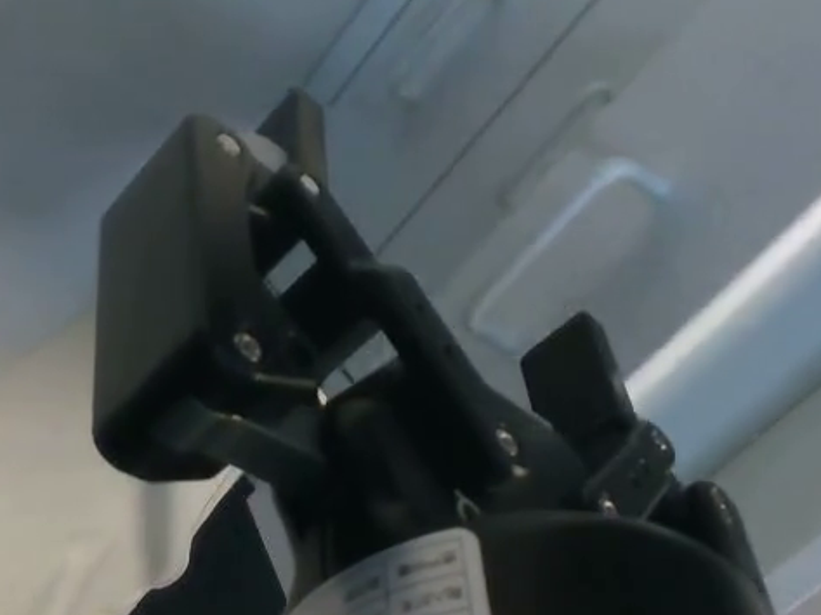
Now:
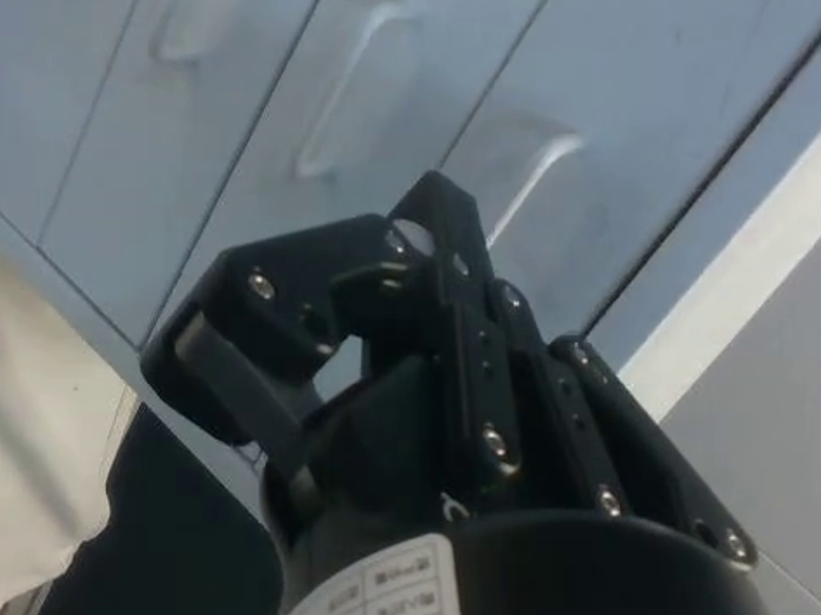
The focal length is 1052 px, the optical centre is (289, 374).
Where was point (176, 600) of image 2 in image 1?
out of view
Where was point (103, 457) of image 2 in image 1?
[203, 510]
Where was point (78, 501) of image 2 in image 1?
[174, 548]
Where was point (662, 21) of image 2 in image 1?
out of view
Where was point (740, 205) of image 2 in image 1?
out of view
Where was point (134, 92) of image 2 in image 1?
[446, 212]
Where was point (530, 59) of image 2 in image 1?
out of view
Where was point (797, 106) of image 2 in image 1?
out of view
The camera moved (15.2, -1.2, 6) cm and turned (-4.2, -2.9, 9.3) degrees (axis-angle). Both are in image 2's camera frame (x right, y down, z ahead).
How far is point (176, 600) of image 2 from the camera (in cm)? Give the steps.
In image 1: out of view, so can't triangulate
Depth by eye ≈ 119.1 cm
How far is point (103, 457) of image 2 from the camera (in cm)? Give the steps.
In image 1: (203, 510)
Lens distortion: small
With the camera's turn undone = (203, 510) rotated by (4.2, 2.9, -9.3) degrees = (273, 440)
Parallax in x = 273 - 103 = 170 px
Pixels from centre = 273 - 289 = -16 px
Depth = (focal length * move right - pixels from centre * move ahead) / parallax = (1052 * 15.2 - (-16) * 6) / 170 = (15990.4 - (-96)) / 170 = 16086.4 / 170 = 94.6 cm
